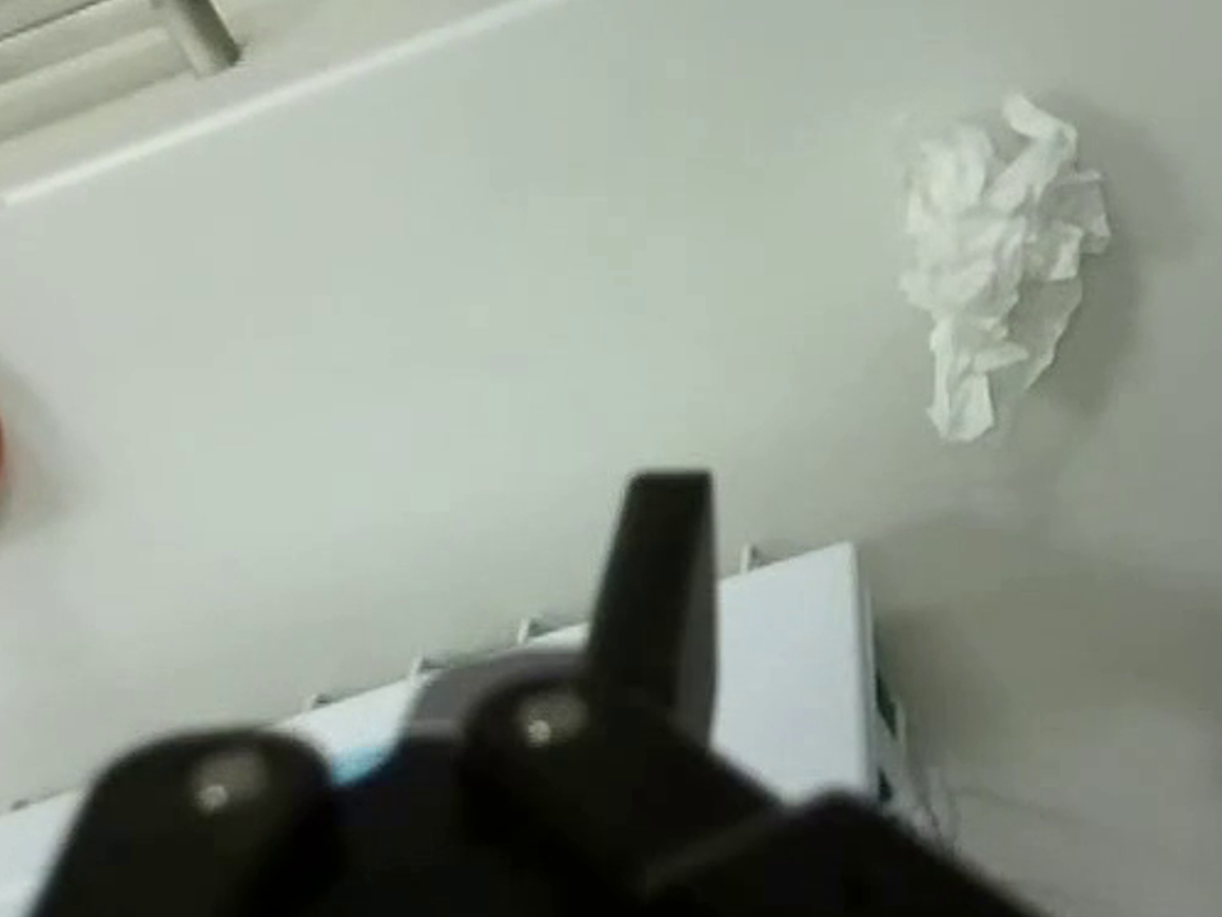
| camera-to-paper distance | 44.0cm |
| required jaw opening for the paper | 4.3cm |
